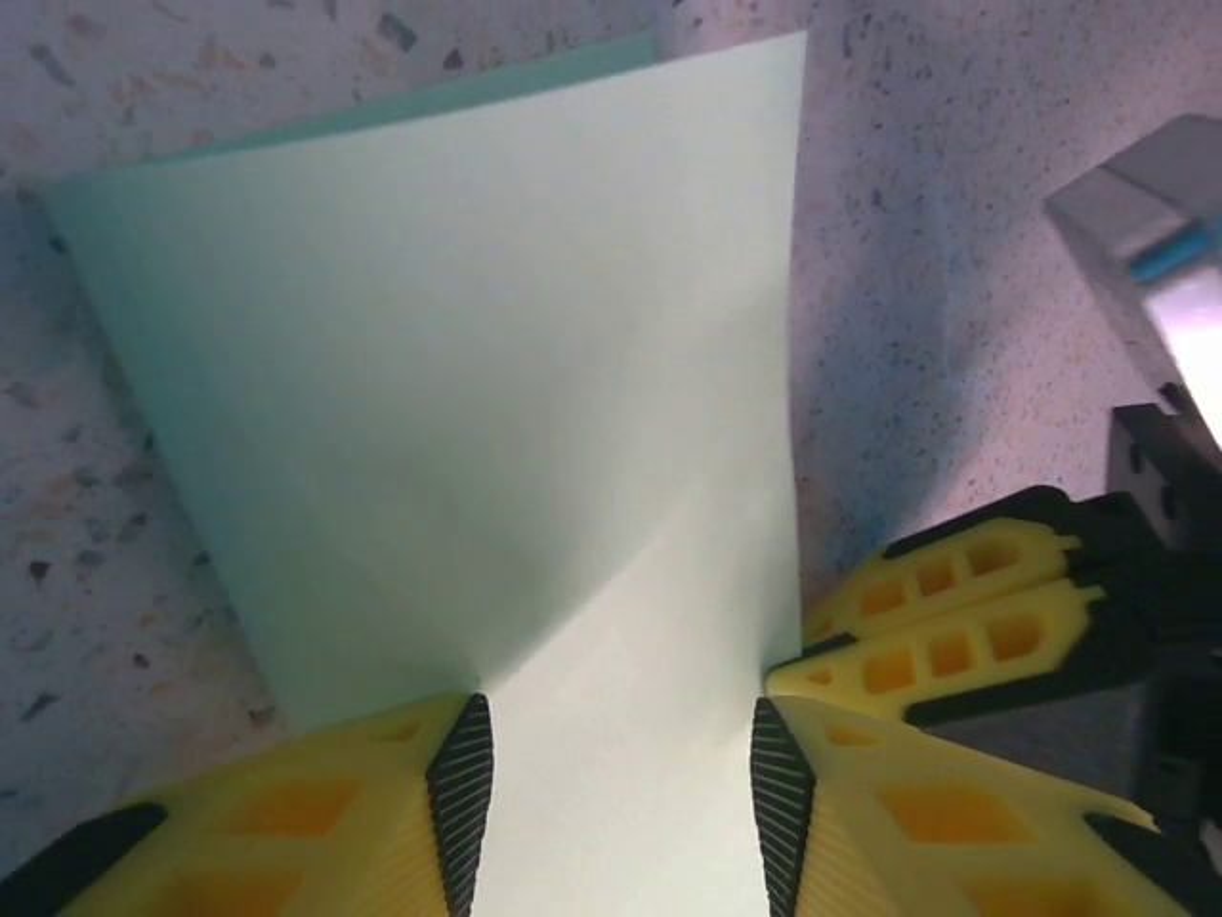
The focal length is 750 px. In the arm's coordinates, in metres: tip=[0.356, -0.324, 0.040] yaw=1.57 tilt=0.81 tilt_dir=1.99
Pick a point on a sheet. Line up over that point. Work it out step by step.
Sheet: at (478, 383)
Going straight down, the gripper lands at: (501, 662)
Gap right in the image: about -0.004 m
Gap up in the image: about 0.042 m
Image right, in the arm's axes = (cos(yaw), sin(yaw)) = (cos(1.57), sin(1.57)) = (0.001, 1.000)
Image up, in the arm's axes = (-sin(yaw), cos(yaw)) = (-1.000, 0.001)
Move = gap right * image right + gap up * image up = -0.004 * (0.001, 1.000) + 0.042 * (-1.000, 0.001) = (-0.042, -0.004) m
New position = tip + move = (0.356, -0.324) + (-0.042, -0.004) = (0.314, -0.328) m
Length of the move = sqrt((-0.042)^2 + (-0.004)^2) = 0.042 m
Lined up before the move (within 0.02 m)? 0.042 >= 0.02, so no
